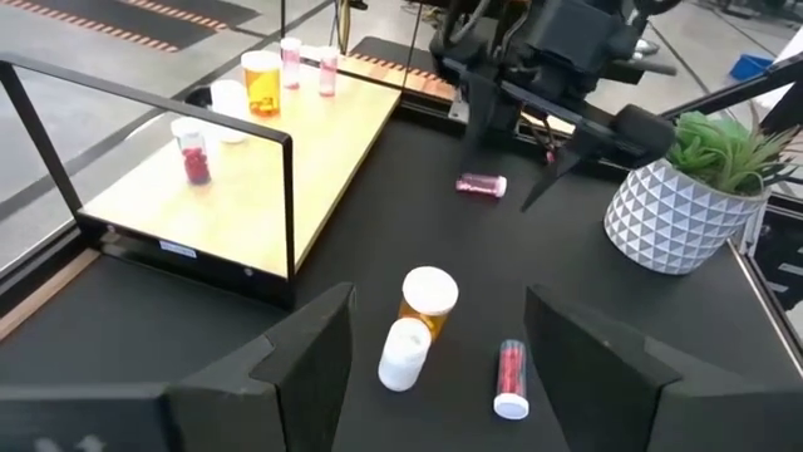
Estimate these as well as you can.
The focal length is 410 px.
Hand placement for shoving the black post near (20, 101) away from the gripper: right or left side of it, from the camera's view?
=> right
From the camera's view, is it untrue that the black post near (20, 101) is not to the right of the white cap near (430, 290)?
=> no
